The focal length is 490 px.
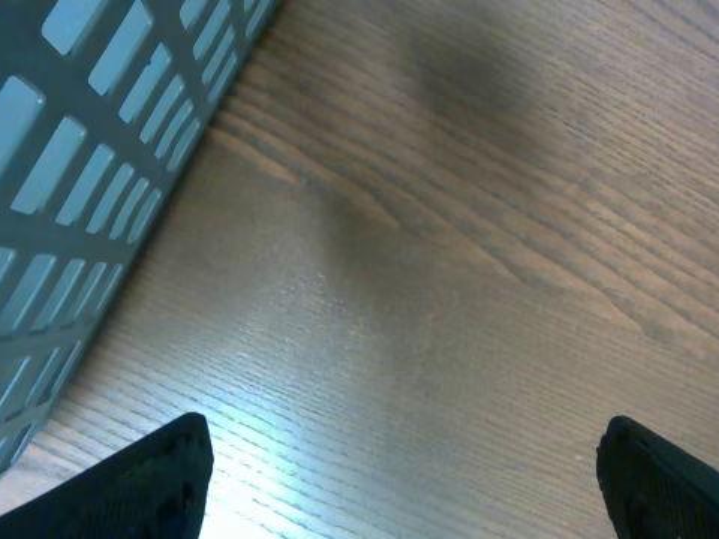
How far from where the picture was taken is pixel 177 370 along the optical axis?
266mm

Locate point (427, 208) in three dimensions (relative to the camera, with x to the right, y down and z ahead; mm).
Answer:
(40, -35, 283)

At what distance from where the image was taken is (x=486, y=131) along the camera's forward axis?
0.953 feet

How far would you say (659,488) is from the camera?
2.77 inches

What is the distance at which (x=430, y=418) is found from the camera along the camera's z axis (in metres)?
0.27

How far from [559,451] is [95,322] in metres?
0.26

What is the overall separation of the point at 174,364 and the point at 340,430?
96mm

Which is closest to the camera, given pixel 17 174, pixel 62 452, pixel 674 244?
pixel 17 174

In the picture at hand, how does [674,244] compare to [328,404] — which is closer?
[328,404]

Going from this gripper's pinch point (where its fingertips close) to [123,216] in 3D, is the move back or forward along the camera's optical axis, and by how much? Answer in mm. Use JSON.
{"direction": "forward", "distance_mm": 103}

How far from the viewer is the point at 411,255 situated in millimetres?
280

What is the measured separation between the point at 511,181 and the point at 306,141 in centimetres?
12.4

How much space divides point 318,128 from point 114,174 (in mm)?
138

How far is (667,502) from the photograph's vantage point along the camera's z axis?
6.8 cm

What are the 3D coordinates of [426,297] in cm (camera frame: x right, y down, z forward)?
(3.9, 1.6, 27.9)

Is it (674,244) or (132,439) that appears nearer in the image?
(132,439)

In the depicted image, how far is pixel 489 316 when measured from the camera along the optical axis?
280mm

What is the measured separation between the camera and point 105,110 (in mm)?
143

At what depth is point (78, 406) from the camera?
26.1 centimetres

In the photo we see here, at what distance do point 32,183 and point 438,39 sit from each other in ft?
0.80

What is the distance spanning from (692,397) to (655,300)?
0.213 ft

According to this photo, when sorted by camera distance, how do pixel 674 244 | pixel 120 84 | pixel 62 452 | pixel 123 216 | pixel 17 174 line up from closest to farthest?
pixel 17 174 → pixel 120 84 → pixel 123 216 → pixel 62 452 → pixel 674 244

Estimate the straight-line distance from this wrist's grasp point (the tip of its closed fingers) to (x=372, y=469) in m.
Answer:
0.19

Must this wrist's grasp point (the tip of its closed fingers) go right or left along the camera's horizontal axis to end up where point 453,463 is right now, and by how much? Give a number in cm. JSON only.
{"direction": "right", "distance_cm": 4.6}

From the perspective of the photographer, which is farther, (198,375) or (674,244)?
(674,244)

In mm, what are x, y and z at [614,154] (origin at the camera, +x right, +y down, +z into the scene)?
(162, -73, 295)

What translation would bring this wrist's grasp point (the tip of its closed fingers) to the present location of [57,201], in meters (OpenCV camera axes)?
(-0.091, -0.053, 0.047)
